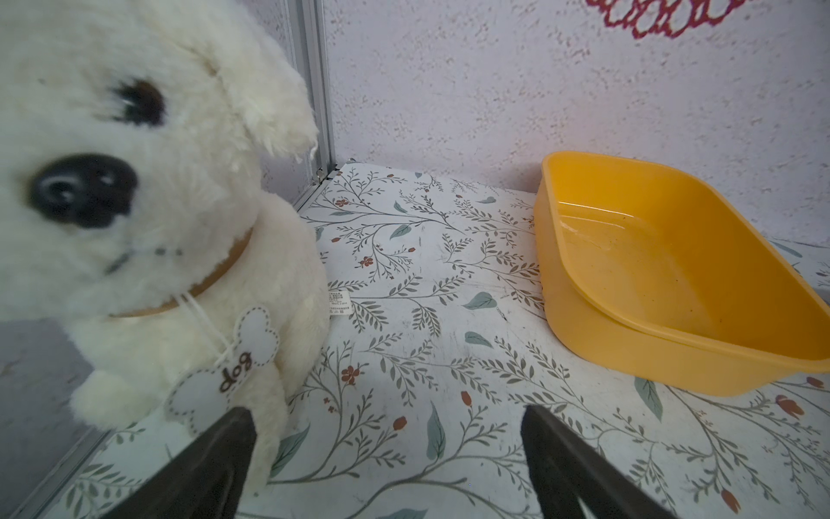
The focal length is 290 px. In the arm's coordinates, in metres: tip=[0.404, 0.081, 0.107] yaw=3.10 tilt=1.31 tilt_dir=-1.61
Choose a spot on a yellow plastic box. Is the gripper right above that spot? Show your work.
Yellow plastic box: at (629, 360)
Going straight down, the gripper lands at: (394, 497)
Offset right in the picture ≈ 0.164 m
Offset up in the picture ≈ 0.068 m
Picture right, in the arm's axes = (cos(yaw), sin(yaw)) = (cos(3.10), sin(3.10)) = (-0.999, 0.042)
Picture up, in the arm's axes = (-sin(yaw), cos(yaw)) = (-0.042, -0.999)
Move = offset right × picture right + offset up × picture up = 0.164 × (-0.999, 0.042) + 0.068 × (-0.042, -0.999) = (-0.167, -0.061) m
New position = tip + move = (0.404, 0.081) + (-0.167, -0.061) = (0.237, 0.020) m
Length of the move = √((-0.167)² + (-0.061)²) = 0.178 m
Lined up (within 0.02 m)? 0.178 ≥ 0.02, so no
